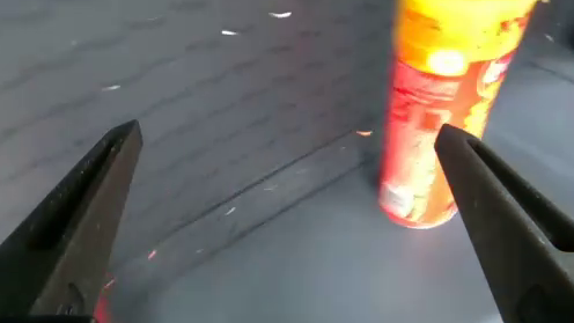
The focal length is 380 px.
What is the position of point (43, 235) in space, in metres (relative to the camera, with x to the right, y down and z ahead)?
(-0.052, 0.016, 0.076)

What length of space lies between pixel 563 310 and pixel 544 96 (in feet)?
1.42

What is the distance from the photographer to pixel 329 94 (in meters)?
0.32

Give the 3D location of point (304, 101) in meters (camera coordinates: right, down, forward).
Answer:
(0.014, -0.049, 0.310)

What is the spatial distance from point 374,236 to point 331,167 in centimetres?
7.6

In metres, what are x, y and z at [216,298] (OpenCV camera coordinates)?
(-0.055, 0.106, 0.290)

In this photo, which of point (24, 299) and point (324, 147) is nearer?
point (24, 299)

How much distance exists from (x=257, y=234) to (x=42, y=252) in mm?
258

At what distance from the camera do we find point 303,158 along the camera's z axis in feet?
1.14

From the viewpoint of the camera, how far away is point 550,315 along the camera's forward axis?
8.0 cm

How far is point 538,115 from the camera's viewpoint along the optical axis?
41.2 centimetres

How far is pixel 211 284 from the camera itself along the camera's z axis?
11.81 inches

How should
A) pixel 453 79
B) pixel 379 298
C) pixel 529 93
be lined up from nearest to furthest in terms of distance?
pixel 453 79 < pixel 379 298 < pixel 529 93

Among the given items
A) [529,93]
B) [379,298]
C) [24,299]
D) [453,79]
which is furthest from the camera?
[529,93]

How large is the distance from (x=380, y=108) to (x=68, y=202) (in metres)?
0.32

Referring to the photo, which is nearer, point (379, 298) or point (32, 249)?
point (32, 249)

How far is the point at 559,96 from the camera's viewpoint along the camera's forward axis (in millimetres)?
431

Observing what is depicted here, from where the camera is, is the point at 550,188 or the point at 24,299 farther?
the point at 550,188

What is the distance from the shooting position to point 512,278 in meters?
0.09

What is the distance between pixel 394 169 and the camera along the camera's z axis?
0.30 metres

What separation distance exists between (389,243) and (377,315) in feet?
0.20

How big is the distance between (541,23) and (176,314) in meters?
0.50

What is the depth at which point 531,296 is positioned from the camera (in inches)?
3.34
